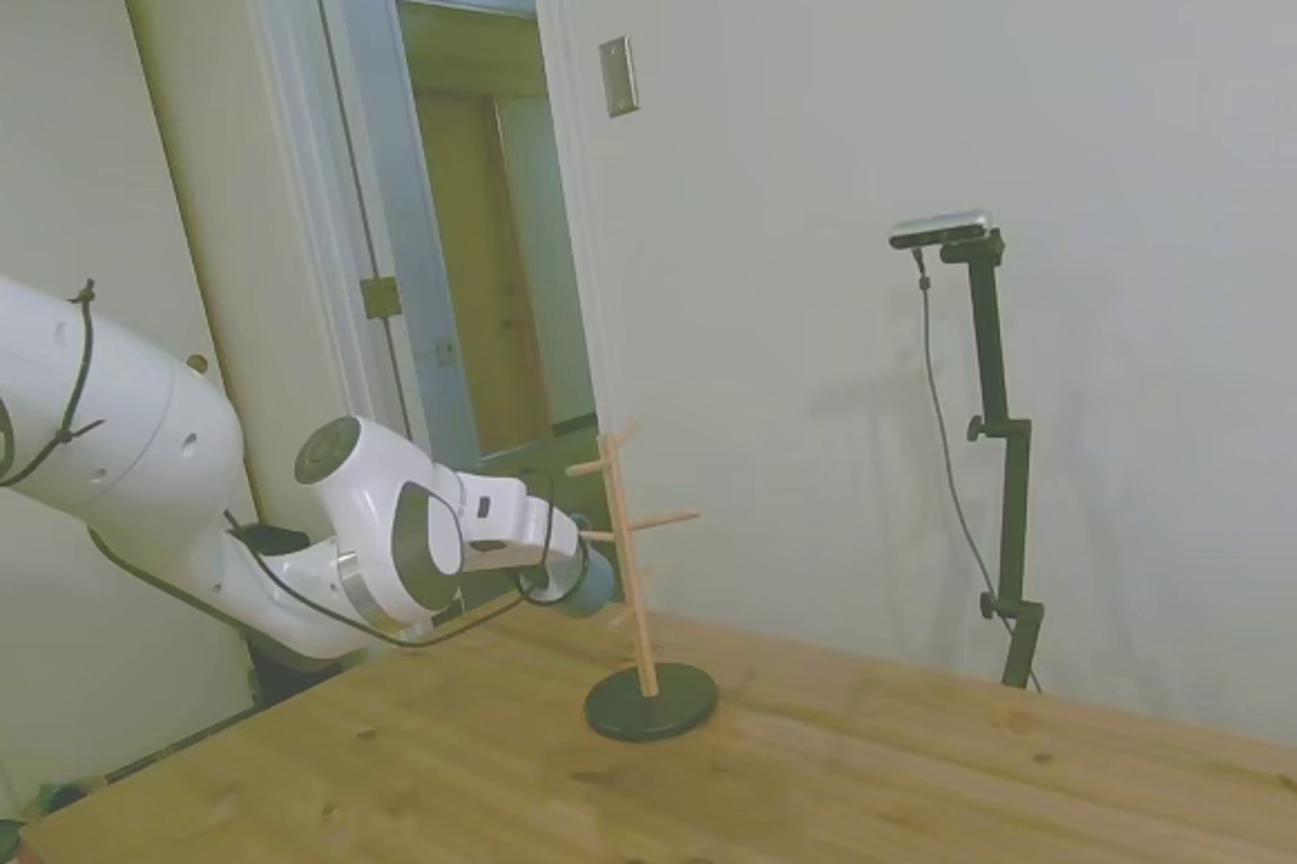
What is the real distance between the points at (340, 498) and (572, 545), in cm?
23.9
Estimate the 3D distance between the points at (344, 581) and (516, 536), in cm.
16.3
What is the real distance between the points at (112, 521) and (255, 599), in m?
0.213
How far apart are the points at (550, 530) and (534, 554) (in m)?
0.049
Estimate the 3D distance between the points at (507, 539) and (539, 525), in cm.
3.9
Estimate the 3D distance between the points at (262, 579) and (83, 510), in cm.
22.7
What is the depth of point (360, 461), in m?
0.695
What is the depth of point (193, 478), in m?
0.537
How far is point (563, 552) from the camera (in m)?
0.849
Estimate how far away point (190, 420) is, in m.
0.538
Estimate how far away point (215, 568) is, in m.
0.679
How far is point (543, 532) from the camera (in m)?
0.822
